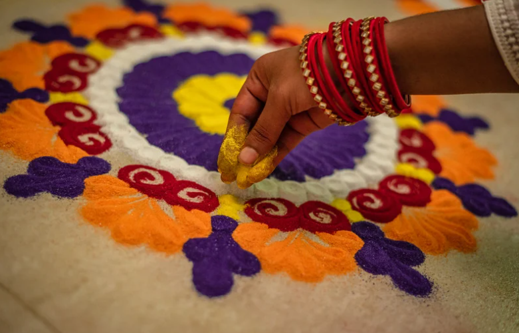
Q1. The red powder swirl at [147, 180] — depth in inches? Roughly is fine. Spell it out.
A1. nineteen inches

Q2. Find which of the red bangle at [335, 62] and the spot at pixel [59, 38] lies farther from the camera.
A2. the spot at pixel [59, 38]

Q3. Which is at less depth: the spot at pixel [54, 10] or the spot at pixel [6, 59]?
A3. the spot at pixel [6, 59]

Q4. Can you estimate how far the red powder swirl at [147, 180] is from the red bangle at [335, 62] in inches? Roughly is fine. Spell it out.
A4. six inches

